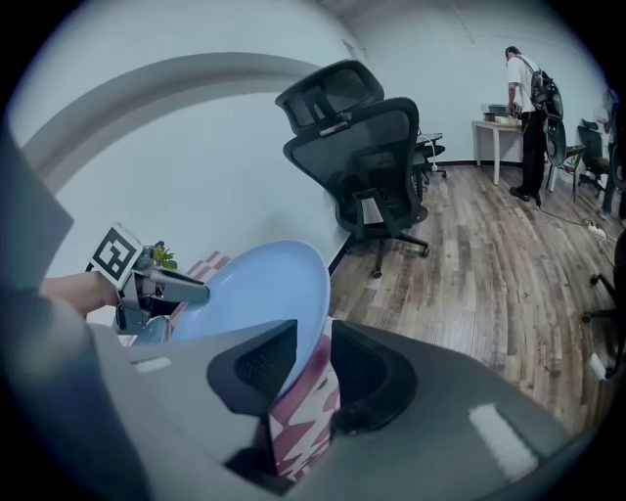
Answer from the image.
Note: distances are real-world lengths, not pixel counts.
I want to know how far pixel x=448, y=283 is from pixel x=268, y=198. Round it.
110 centimeters.
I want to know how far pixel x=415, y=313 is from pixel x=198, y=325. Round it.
89 centimeters.
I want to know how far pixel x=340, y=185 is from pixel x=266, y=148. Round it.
43 centimeters.
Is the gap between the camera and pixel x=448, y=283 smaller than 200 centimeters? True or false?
True.
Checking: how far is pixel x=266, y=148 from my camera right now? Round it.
66 centimeters.
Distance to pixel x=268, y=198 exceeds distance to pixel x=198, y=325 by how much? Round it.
54 centimeters.
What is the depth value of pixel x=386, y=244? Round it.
111 centimeters.
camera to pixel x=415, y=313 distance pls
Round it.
66 centimeters.
